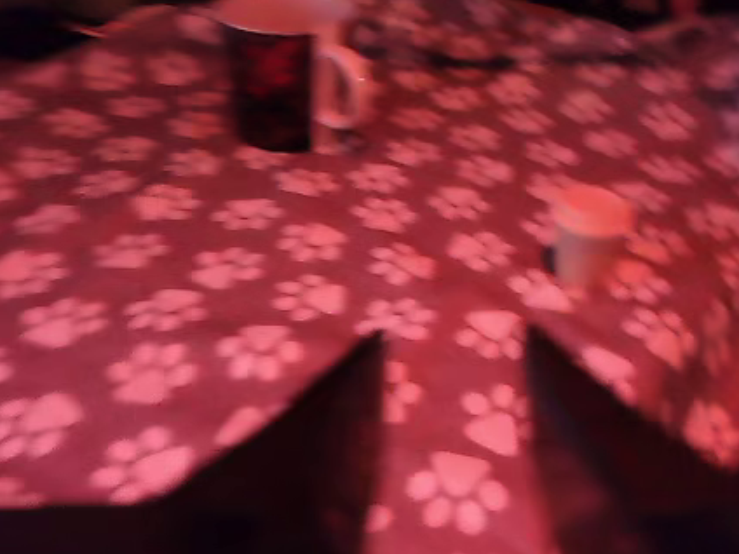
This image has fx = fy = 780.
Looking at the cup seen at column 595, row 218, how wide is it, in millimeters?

30 millimeters

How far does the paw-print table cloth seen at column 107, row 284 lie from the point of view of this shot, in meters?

0.358 meters

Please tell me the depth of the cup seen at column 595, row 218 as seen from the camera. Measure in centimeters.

34.7 centimeters

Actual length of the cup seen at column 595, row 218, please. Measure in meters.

0.046 meters

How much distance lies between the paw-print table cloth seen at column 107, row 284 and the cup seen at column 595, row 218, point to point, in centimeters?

22.2 centimeters

